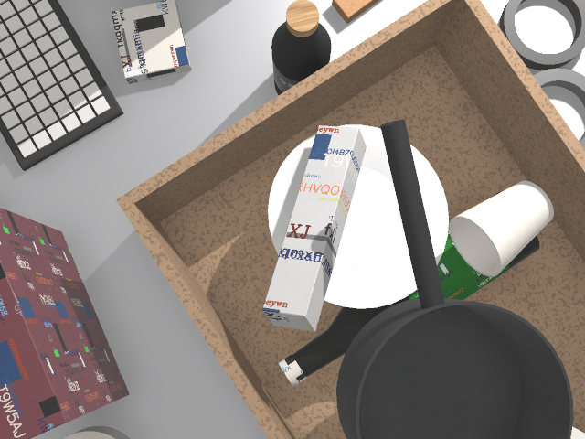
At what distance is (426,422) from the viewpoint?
36.51 inches

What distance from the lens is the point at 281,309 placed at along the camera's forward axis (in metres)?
0.84

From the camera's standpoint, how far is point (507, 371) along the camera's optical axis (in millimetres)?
939

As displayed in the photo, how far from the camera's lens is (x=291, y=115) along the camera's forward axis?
0.94 meters

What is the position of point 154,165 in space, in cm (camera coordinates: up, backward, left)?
(6.2, -105.1, 15.7)

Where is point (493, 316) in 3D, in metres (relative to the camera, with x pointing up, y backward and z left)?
(-0.095, -0.901, -0.196)

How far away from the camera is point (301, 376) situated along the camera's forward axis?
0.97 metres

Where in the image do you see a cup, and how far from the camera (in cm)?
(502, 226), 89.0 cm

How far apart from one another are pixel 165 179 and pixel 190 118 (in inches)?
7.71

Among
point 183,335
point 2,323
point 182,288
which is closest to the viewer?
point 2,323

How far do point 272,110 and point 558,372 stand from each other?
0.36 meters

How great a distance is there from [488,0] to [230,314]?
1.538 ft

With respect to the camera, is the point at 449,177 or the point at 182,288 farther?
the point at 449,177

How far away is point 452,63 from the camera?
104.2 cm

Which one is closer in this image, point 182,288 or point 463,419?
point 182,288

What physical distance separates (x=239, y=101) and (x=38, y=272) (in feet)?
1.06

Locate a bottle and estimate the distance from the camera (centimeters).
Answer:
(299, 46), 87.3 centimeters

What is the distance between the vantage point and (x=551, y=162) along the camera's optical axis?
37.12 inches

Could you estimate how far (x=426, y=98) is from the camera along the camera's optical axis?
1.06 meters
